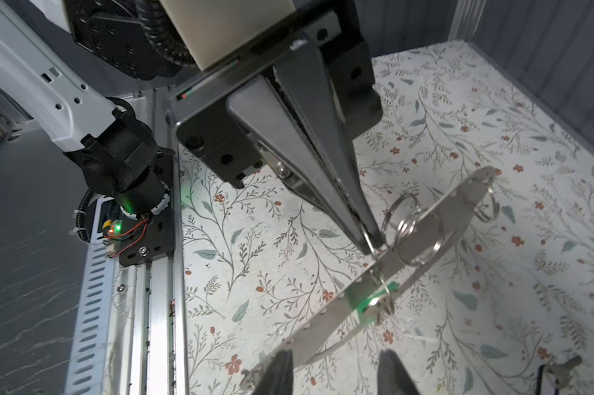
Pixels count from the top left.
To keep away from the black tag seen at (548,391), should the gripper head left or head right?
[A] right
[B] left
B
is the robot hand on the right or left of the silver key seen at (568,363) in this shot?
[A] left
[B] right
A
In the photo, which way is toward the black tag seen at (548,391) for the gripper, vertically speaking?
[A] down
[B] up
A
